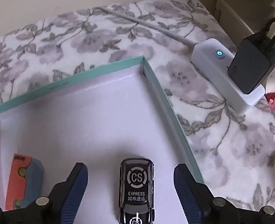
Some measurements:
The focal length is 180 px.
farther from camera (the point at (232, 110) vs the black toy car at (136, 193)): point at (232, 110)
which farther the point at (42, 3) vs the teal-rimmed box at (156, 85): point at (42, 3)
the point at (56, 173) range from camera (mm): 180
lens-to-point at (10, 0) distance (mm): 273
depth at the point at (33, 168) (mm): 164
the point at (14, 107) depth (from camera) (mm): 206
